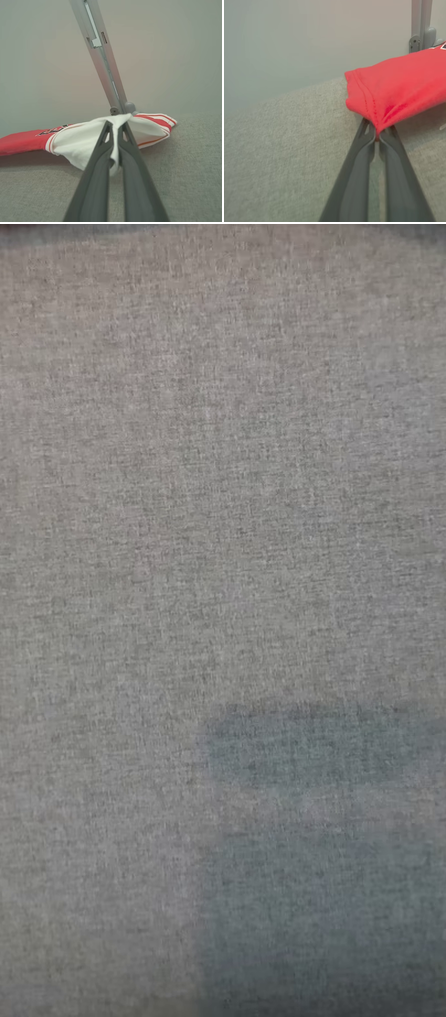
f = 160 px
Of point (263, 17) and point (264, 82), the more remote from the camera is point (264, 82).
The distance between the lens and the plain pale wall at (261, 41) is 44 cm.
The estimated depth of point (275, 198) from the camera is 13 cm.
